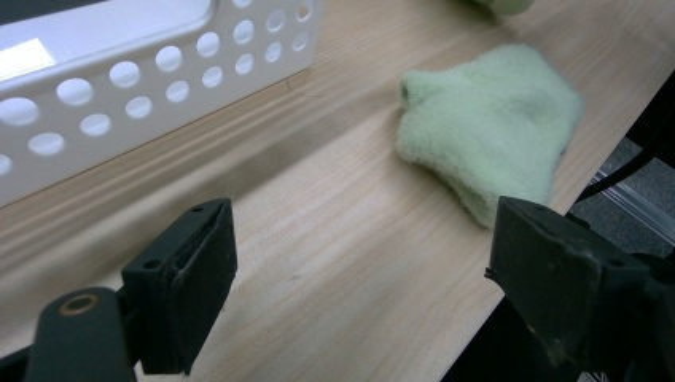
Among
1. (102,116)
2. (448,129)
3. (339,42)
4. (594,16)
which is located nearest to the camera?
(102,116)

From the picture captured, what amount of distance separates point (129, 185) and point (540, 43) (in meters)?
0.263

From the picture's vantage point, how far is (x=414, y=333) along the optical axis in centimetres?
12.2

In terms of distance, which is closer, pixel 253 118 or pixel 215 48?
pixel 215 48

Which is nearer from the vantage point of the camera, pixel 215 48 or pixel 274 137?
pixel 215 48

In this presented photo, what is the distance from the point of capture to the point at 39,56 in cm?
15.4

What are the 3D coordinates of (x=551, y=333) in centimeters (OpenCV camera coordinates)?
(4.5, 3.0, 7.2)

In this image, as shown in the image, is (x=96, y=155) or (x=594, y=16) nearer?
(x=96, y=155)

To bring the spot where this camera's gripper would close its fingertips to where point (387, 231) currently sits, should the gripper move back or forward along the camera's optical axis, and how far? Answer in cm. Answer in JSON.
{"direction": "forward", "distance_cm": 2.8}

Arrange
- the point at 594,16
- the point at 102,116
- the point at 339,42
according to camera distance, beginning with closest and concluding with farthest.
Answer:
the point at 102,116, the point at 339,42, the point at 594,16

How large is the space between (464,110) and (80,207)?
155 millimetres

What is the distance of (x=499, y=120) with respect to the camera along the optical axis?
15.2 centimetres

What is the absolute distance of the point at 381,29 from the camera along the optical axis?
21.3 centimetres

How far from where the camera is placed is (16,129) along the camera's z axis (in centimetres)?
10.0

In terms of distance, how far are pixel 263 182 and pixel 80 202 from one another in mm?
66

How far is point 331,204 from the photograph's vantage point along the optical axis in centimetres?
14.3

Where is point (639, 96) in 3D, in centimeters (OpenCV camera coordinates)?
(19.8, -6.2, 22.5)

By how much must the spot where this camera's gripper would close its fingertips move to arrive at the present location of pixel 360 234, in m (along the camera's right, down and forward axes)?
(0.000, 0.010, 0.025)

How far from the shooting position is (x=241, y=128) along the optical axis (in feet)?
0.507

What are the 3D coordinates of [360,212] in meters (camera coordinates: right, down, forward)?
(0.009, 0.009, 0.143)

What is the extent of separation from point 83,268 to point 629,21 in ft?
1.287

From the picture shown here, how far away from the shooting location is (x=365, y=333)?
0.392 ft

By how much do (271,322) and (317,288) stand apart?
0.064 ft

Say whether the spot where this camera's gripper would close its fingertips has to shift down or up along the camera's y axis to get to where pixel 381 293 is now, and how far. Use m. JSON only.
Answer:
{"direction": "down", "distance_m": 0.030}

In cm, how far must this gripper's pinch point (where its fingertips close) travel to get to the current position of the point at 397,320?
4.2

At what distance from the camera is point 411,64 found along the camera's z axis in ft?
0.657

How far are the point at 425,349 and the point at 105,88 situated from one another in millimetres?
137
